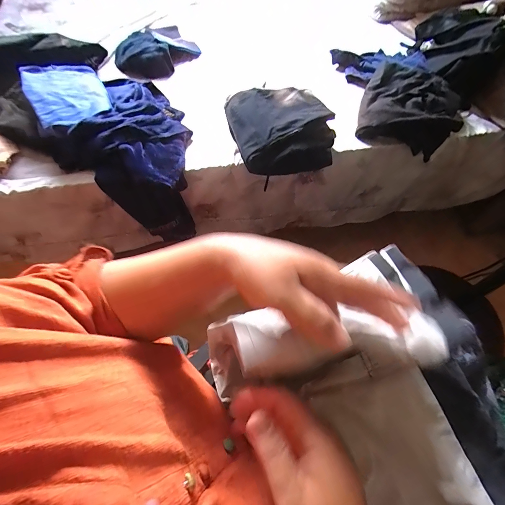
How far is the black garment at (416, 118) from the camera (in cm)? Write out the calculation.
Edges: (362, 96), (462, 126)
True span ≈ 28.0 cm
Span in the image = √((462 − 362)² + (126 − 96)²) = 104 px
Focal length ≈ 290 px
Depth = focal length × true span / span in the image = 290 × 28.0 / 104 = 78.1 cm
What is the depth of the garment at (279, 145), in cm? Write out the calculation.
Edges: (230, 134), (335, 134)
True span ≈ 25.4 cm
Span in the image = 335 − 230 = 105 px
Depth = focal length × true span / span in the image = 290 × 25.4 / 105 = 70.2 cm
